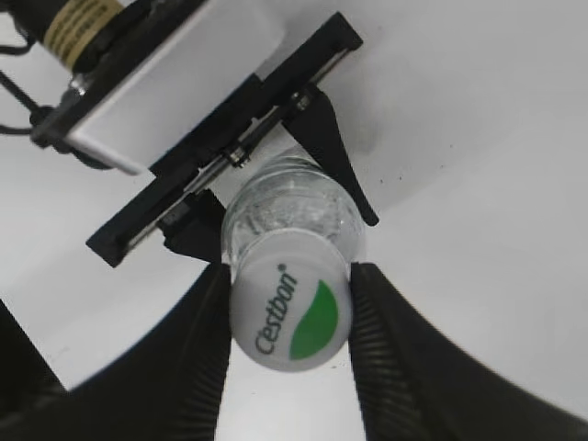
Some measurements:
**From where this photo was taken, how far away is the cap @ x=289, y=311?
1) 17 cm 2) 4 cm 3) 6 cm 4) 10 cm**
4) 10 cm

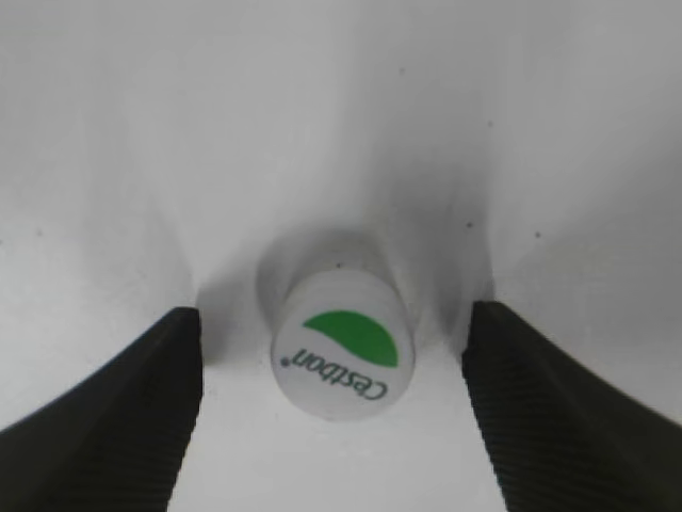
**From where this photo was taken, how far away is the cap @ x=339, y=344?
1) 9 cm 2) 20 cm**
1) 9 cm

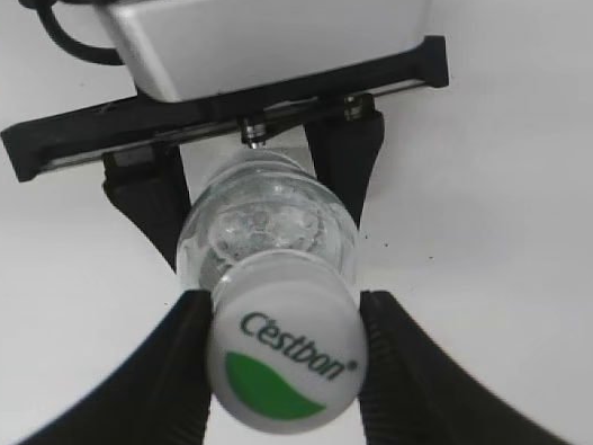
**From where this photo was taken, how far away is the cap @ x=286, y=354?
1) 41 cm 2) 80 cm 3) 20 cm 4) 10 cm**
4) 10 cm

